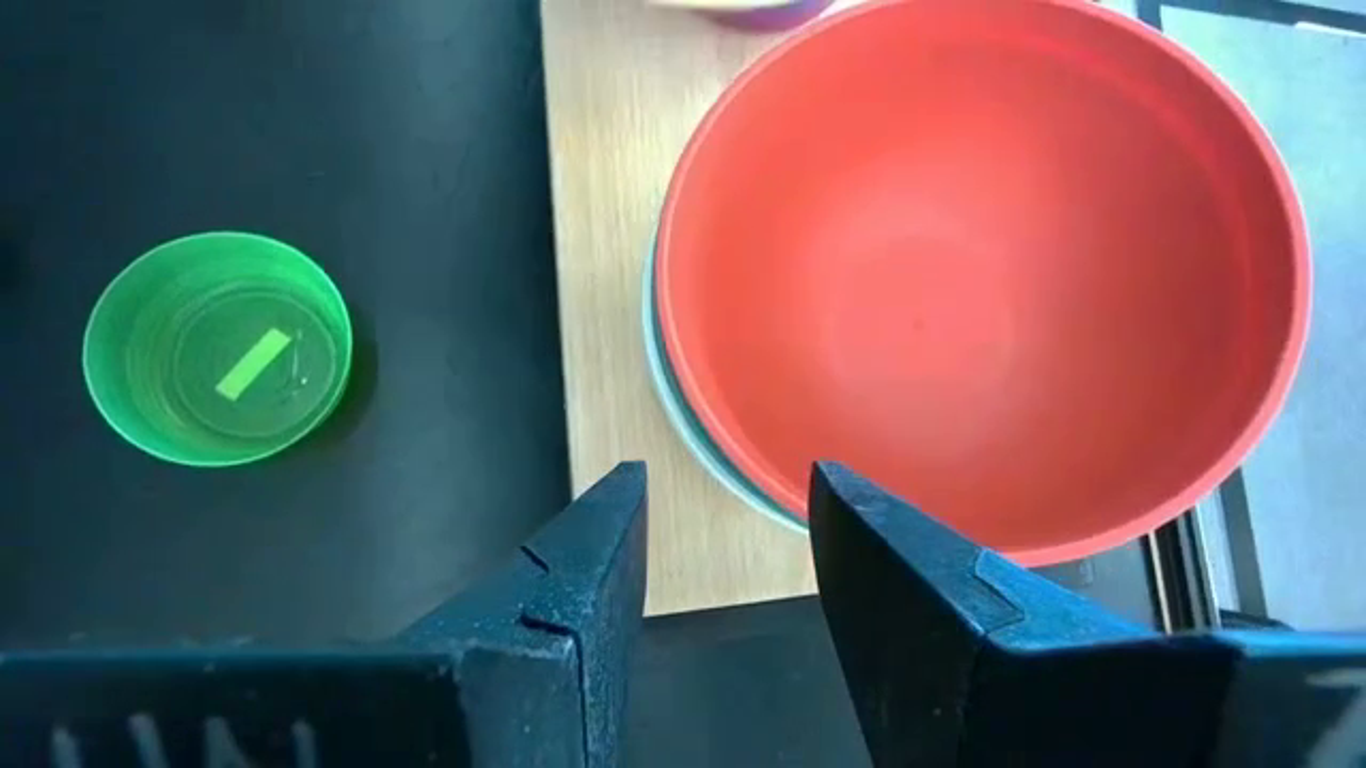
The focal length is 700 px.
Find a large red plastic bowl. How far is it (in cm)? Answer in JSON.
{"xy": [982, 269], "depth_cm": 22.0}
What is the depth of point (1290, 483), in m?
1.640
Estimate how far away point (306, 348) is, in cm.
39.2
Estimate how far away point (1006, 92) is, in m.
0.197
